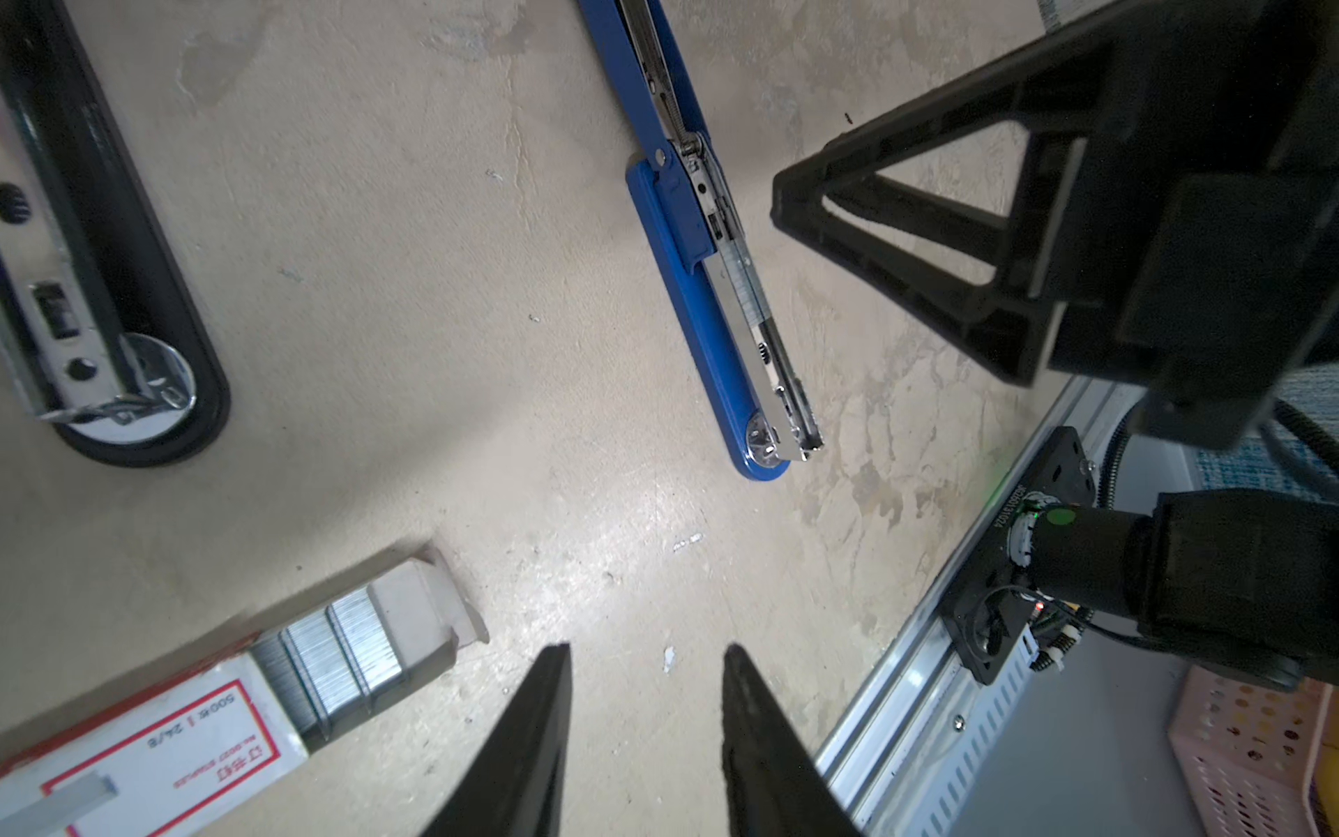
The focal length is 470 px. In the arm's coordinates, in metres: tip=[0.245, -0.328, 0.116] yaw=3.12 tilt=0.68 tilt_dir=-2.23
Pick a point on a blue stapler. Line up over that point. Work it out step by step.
Blue stapler: pixel (676, 181)
Going straight down, the gripper lands at: (524, 558)
Offset right in the image ≈ 0.055 m
Offset up in the image ≈ 0.143 m
Image right, in the arm's axes = (cos(yaw), sin(yaw)) = (cos(3.12), sin(3.12)) = (-1.000, 0.022)
Image up, in the arm's axes = (-sin(yaw), cos(yaw)) = (-0.022, -1.000)
Move = offset right · image right + offset up · image up = 0.055 · (-1.000, 0.022) + 0.143 · (-0.022, -1.000) = (-0.058, -0.142) m
Target = tip + move = (0.245, -0.328) + (-0.058, -0.142) = (0.187, -0.470) m
Distance to move = √((-0.058)² + (-0.142)²) = 0.153 m
Lined up before moving (within 0.02 m)? 0.153 ≥ 0.02, so no
